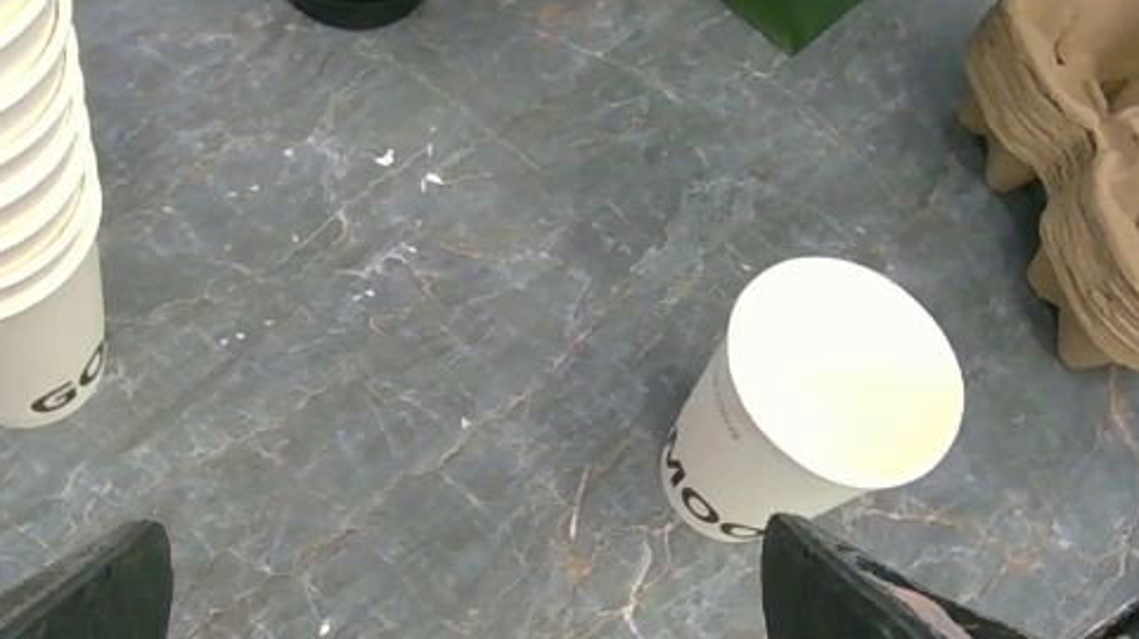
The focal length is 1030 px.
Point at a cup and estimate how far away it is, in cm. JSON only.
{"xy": [818, 422], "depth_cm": 34.5}
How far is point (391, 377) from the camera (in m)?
0.447
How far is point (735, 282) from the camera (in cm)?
50.0
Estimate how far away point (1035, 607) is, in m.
0.456
